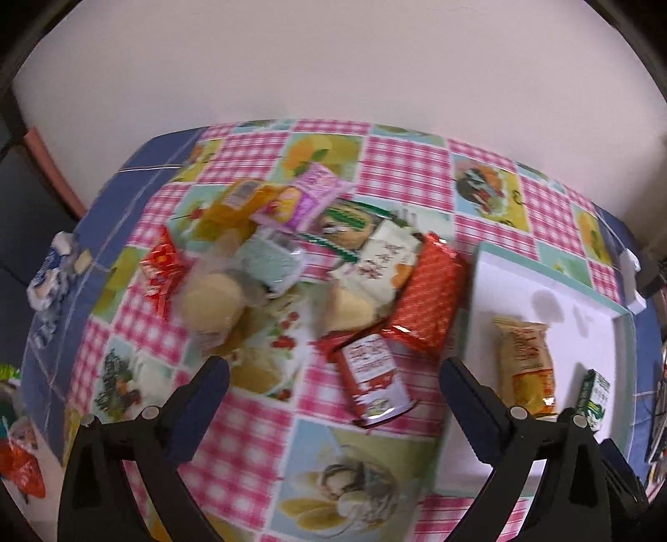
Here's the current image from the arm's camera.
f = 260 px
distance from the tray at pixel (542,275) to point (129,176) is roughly 27.6 in
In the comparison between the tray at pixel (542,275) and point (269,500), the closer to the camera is point (269,500).
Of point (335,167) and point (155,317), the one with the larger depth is point (335,167).
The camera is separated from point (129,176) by 14.6 in.
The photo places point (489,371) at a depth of 7.3 in.
